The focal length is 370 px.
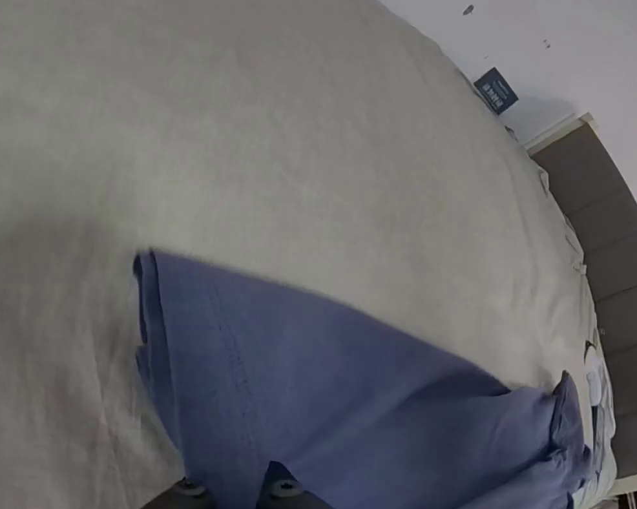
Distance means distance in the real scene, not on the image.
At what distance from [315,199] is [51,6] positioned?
0.709 ft

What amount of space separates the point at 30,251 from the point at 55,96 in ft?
0.282

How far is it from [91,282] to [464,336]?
289 millimetres

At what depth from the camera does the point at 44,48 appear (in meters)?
0.142

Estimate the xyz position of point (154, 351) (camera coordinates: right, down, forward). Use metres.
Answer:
(-0.061, 0.036, 0.123)

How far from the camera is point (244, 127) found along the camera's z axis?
215mm

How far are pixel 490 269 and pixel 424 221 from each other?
0.144 metres

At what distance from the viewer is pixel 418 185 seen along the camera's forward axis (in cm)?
35.2

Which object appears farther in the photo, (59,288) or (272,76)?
(272,76)

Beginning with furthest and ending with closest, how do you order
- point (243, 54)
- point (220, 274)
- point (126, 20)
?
point (243, 54)
point (126, 20)
point (220, 274)

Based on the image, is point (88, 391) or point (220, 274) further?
point (220, 274)

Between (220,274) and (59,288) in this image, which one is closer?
(59,288)

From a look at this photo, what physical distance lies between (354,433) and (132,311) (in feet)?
0.413

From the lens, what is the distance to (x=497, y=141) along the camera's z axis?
84.3cm

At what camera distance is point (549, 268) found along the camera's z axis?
2.206 feet

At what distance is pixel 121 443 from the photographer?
104mm

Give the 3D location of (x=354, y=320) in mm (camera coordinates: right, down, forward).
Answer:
(21, 36, 203)

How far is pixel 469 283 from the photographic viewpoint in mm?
353

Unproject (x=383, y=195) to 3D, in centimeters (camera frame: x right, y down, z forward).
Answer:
(5.3, -4.8, 29.4)

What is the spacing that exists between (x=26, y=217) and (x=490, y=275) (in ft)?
1.416

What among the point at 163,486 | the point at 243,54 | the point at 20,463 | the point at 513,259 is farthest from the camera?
the point at 513,259

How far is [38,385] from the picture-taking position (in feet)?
0.304

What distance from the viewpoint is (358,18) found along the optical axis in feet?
1.781
